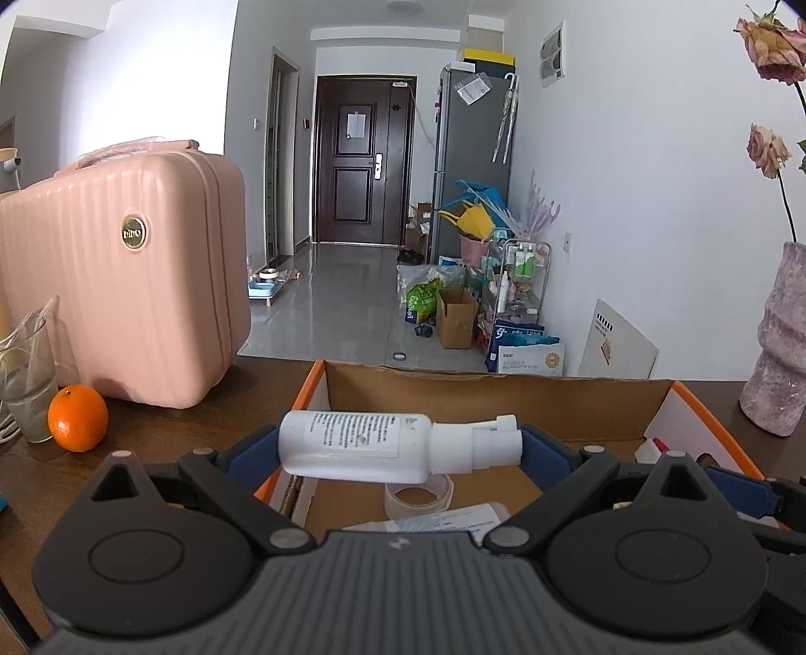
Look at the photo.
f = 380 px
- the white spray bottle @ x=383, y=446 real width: 27 millimetres
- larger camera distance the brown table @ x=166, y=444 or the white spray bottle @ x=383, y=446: the brown table
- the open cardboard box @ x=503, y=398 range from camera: 297 millimetres
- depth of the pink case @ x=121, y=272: 239 millimetres
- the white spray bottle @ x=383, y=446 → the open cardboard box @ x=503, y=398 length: 189 millimetres
